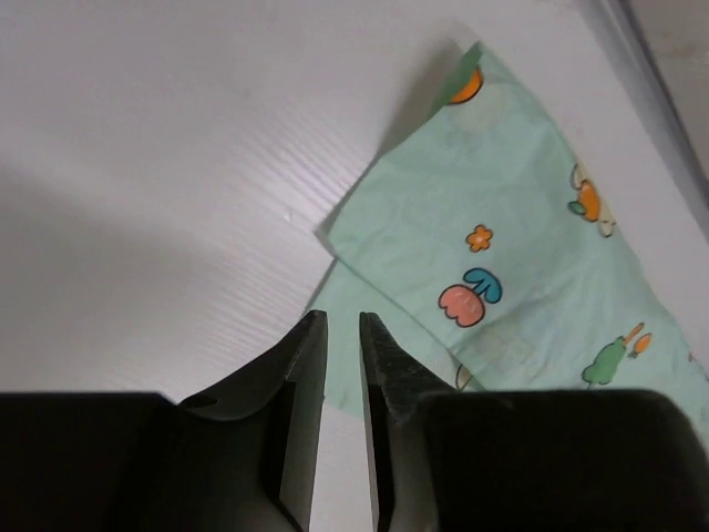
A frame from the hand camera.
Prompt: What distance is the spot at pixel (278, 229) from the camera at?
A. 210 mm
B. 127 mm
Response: A

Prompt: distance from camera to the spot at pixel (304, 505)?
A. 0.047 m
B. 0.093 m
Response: B

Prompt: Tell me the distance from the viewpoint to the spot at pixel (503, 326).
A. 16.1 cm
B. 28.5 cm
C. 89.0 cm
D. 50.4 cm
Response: B

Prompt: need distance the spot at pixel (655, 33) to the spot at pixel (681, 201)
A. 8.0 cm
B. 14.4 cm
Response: B

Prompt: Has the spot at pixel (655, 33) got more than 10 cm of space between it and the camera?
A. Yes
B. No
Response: A

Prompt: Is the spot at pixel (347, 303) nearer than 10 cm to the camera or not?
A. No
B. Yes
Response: A

